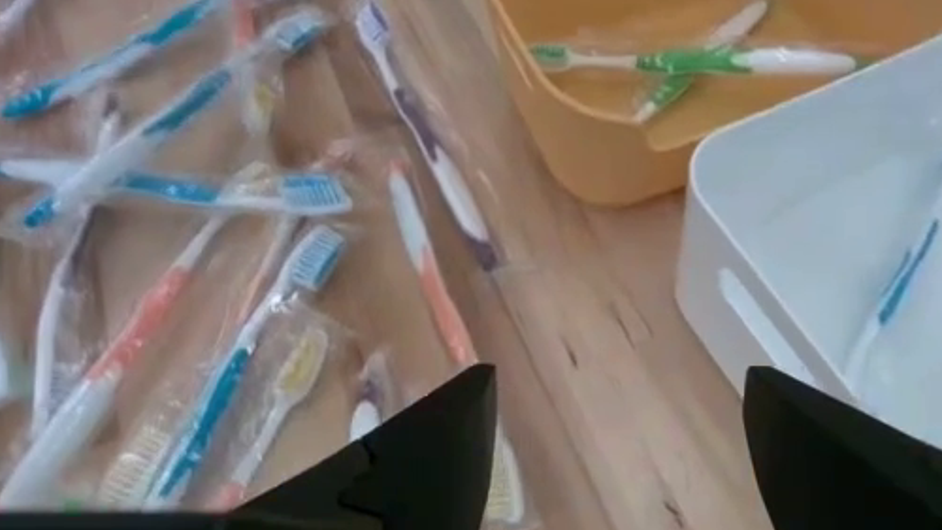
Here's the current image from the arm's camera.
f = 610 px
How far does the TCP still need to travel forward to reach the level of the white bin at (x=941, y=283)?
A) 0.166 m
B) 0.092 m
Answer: A
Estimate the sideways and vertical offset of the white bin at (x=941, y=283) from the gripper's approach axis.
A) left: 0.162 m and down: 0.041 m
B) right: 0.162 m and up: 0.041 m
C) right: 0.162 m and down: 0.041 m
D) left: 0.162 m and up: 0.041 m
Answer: C
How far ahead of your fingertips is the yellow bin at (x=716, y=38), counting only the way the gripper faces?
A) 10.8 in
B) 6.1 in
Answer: A
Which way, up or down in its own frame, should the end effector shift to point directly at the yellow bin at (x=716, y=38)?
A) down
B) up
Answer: B
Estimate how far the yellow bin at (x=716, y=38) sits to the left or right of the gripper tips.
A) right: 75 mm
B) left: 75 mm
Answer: A
